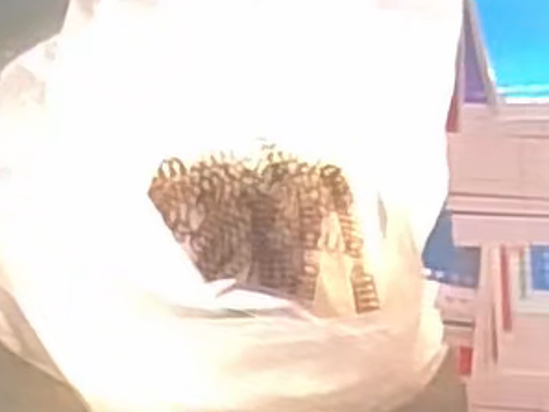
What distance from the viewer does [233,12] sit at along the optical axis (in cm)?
68.2

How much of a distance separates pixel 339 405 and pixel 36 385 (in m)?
0.165

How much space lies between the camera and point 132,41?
64.4 centimetres

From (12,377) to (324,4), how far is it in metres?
0.291

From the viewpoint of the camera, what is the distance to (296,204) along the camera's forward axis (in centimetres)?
65.1

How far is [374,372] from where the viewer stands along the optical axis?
0.493 m

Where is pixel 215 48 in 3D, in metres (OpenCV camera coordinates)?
(-0.034, -0.090, 0.664)

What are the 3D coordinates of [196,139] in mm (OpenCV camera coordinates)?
(-45, -38, 666)

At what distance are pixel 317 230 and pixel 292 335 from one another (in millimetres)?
174

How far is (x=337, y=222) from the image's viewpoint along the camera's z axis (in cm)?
63.7

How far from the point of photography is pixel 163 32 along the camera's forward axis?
652 millimetres

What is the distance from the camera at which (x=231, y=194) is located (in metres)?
0.656

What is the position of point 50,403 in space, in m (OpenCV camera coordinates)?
(-0.111, 0.098, 0.556)

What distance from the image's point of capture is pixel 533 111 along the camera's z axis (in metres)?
0.420

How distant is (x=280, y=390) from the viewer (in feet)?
1.632
